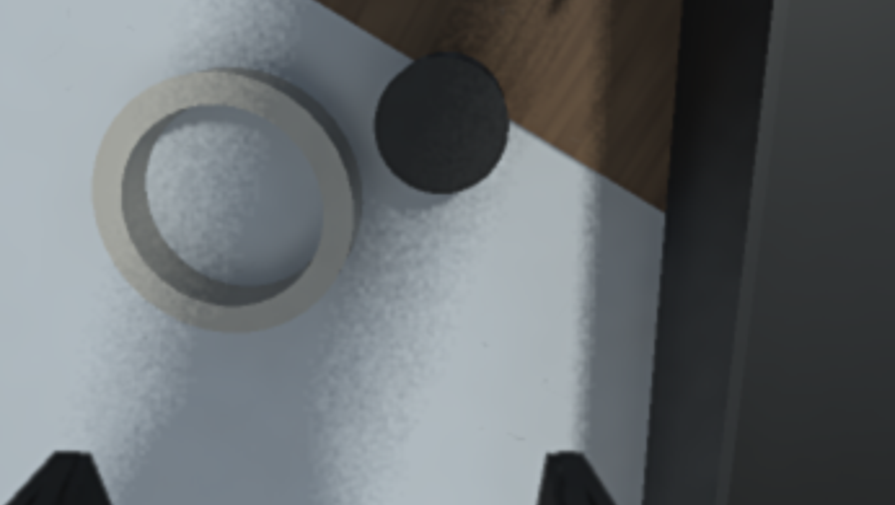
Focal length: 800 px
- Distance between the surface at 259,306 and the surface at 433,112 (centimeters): 10.2
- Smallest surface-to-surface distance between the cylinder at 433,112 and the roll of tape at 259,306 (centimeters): 1.6
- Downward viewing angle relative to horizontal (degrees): 73
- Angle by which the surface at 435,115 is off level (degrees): 0
